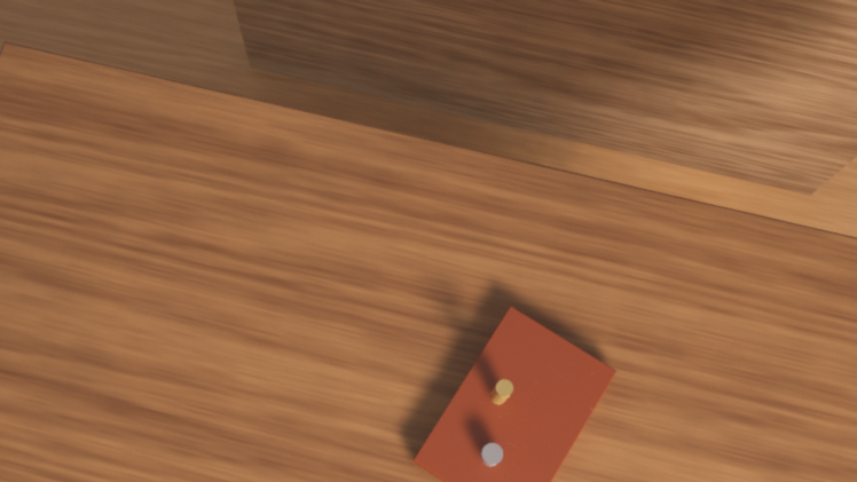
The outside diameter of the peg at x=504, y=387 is 0.4 in.
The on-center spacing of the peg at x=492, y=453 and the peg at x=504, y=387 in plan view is 1.4 in.
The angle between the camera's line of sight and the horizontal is 73°.
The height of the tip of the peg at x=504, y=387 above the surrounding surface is 1.3 in.
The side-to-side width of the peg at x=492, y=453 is 0.5 in.
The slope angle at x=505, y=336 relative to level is 0°.
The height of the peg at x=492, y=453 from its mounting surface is 0.5 in.
